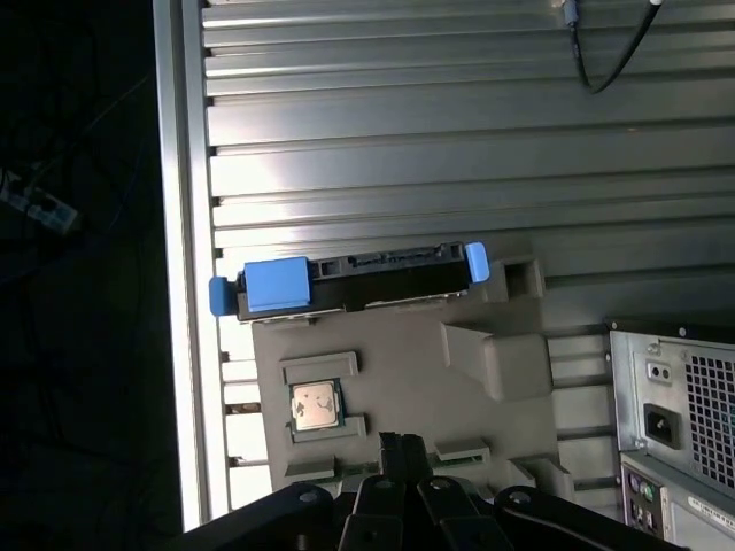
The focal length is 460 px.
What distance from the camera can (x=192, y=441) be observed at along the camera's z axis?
34.1cm

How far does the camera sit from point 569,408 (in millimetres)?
351

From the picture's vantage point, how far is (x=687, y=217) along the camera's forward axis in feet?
1.179

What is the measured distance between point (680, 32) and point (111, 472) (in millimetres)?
1363

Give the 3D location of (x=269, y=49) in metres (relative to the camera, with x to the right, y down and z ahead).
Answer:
(-0.077, -0.182, 0.355)

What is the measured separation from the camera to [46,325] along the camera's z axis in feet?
3.711

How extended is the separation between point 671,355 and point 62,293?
1285 millimetres

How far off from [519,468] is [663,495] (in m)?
0.089

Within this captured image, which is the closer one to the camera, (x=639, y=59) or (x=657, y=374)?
(x=657, y=374)

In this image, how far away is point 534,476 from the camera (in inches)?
13.12

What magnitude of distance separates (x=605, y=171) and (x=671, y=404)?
18.0 cm

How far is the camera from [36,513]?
3.675ft

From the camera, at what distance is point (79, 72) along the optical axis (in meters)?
1.173

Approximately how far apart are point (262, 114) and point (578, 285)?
0.921ft

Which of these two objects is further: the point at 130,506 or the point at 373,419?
the point at 130,506

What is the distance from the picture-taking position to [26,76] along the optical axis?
45.84 inches

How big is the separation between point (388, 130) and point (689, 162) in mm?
243

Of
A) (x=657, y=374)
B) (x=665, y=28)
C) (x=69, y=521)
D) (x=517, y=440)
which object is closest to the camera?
(x=657, y=374)

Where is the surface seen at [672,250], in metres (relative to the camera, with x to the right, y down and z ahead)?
(0.242, -0.025, 0.357)

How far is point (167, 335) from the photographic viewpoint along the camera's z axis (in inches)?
45.36

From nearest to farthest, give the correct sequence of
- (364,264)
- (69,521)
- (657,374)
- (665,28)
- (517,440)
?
(364,264) → (657,374) → (517,440) → (665,28) → (69,521)

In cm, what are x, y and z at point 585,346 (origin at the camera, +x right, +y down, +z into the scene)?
(17.0, 5.0, 35.3)

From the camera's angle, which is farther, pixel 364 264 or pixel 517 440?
pixel 517 440
